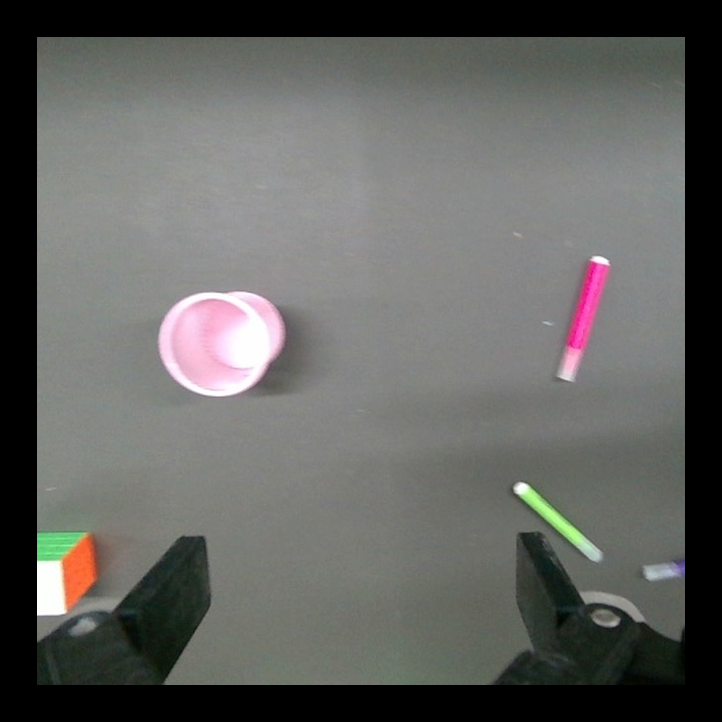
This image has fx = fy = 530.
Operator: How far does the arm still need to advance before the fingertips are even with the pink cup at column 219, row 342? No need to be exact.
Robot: 15 inches
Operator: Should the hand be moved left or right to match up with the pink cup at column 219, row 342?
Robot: left
